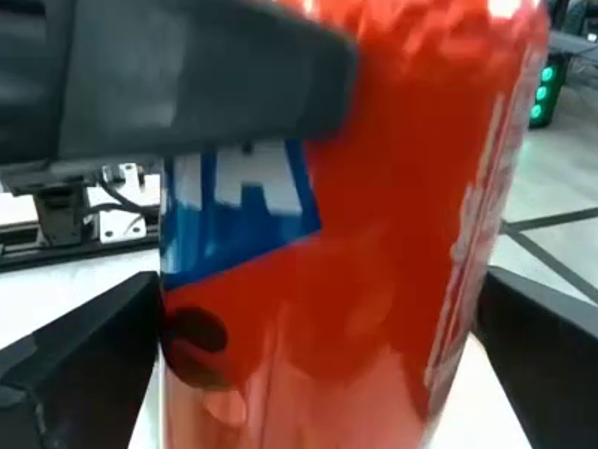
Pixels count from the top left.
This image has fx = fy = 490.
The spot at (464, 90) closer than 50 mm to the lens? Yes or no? No.
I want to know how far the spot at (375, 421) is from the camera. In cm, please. Close to 8.8 cm.
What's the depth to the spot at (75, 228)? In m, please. 0.520 m.
